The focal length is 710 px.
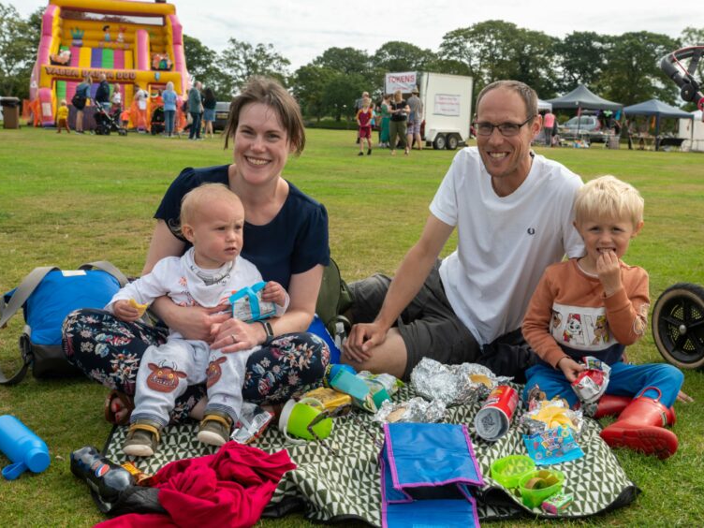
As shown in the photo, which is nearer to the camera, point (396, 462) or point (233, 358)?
point (396, 462)

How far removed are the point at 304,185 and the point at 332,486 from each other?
946cm

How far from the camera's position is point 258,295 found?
313 centimetres

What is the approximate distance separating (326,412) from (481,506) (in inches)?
33.9

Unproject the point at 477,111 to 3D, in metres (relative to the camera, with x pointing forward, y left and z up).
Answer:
(3.45, -0.62, 0.74)

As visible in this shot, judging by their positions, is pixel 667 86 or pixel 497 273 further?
pixel 667 86

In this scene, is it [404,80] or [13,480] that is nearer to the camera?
[13,480]

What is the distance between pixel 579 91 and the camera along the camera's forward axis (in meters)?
43.8

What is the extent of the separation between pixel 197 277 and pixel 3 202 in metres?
6.52

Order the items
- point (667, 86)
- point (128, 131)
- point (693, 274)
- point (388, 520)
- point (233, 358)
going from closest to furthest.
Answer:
point (388, 520) < point (233, 358) < point (693, 274) < point (128, 131) < point (667, 86)

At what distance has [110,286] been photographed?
3849mm

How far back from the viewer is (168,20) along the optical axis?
95.1 feet

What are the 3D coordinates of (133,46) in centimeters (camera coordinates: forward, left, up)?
(2912, 892, 889)

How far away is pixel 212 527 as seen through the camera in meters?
2.21

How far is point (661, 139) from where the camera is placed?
121 ft

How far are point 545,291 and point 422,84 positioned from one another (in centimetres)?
2420

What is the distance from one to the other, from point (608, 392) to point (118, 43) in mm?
29221

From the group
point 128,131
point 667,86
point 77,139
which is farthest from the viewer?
point 667,86

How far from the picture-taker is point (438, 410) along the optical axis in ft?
10.5

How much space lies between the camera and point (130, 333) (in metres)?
3.02

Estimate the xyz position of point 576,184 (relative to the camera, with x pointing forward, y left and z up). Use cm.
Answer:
(353, -112, 40)

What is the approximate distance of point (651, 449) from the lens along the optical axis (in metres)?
2.82

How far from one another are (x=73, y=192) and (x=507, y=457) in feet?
27.9
